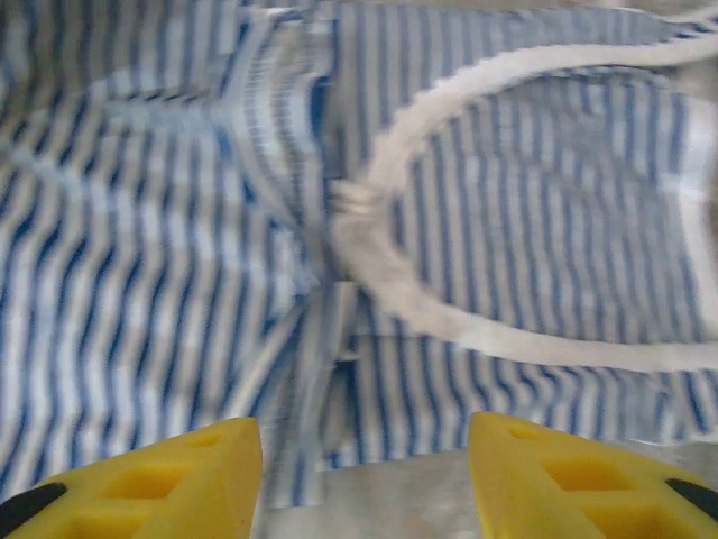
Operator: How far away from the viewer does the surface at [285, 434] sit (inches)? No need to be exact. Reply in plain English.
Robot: The range from the camera to the surface at [285, 434] is 6 inches.
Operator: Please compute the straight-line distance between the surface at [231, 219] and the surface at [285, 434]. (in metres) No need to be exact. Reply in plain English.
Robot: The surface at [231, 219] and the surface at [285, 434] sit about 0.09 metres from each other.
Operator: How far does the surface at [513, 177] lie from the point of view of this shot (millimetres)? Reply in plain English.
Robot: Seen from the camera, the surface at [513, 177] lies at a depth of 197 millimetres.
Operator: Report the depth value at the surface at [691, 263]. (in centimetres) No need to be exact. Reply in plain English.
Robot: The distance between the lens and the surface at [691, 263] is 20 centimetres.
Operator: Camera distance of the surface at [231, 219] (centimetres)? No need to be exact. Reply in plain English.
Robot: The range from the camera to the surface at [231, 219] is 18 centimetres.
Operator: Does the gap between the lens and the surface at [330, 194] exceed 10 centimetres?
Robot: Yes.
